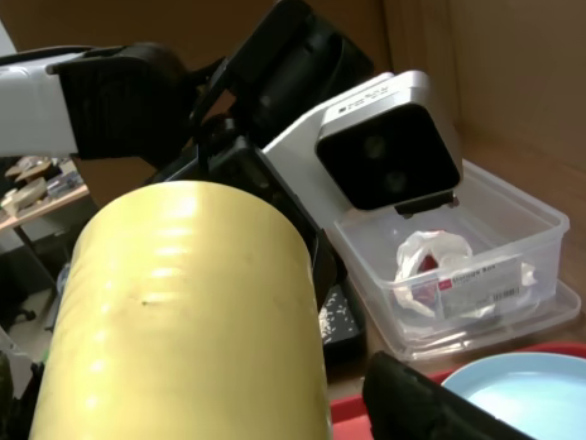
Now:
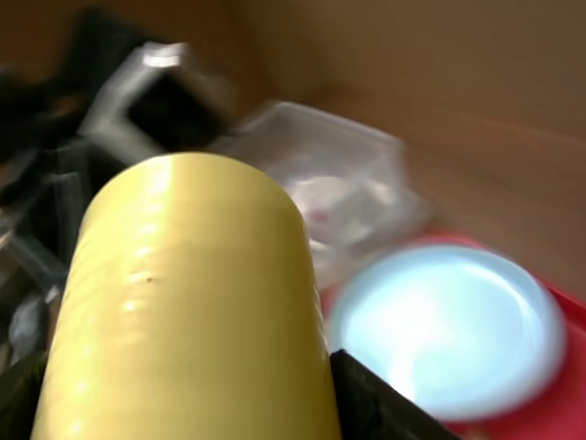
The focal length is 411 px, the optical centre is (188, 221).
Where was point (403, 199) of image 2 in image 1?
[548, 286]
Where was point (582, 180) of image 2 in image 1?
out of view
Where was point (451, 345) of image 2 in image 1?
out of view
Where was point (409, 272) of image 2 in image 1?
[541, 377]
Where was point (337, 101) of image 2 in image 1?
[471, 145]
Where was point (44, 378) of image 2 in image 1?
on the gripper
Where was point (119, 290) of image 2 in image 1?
moved
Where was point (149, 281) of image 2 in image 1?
moved
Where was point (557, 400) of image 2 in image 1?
out of view
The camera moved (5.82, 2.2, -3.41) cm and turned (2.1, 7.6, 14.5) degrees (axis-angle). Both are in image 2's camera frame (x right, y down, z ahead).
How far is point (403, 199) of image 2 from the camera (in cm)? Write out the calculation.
Match in image 1: (548, 286)
Lens distortion: too large to triangulate
Estimated depth: about 50.0 cm
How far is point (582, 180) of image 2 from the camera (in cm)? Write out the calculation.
Match in image 1: out of view, so can't triangulate
Estimated depth: about 41.3 cm
